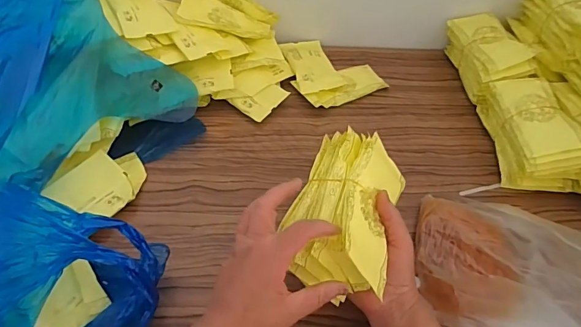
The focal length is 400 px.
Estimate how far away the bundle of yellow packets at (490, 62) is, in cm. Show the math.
Edge pixels: (447, 21), (535, 73)
Actual size ≈ 19.1 cm
Size in the image = √((535 - 447)² + (73 - 21)²) = 102 px
Depth = focal length × actual size / size in the image = 400 × 19.1 / 102 = 74.9 cm
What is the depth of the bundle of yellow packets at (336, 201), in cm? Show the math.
Edge pixels: (349, 126), (318, 283)
Actual size ≈ 17.9 cm
Size in the image = √((349 - 318)² + (283 - 126)²) = 160 px
Depth = focal length × actual size / size in the image = 400 × 17.9 / 160 = 44.7 cm
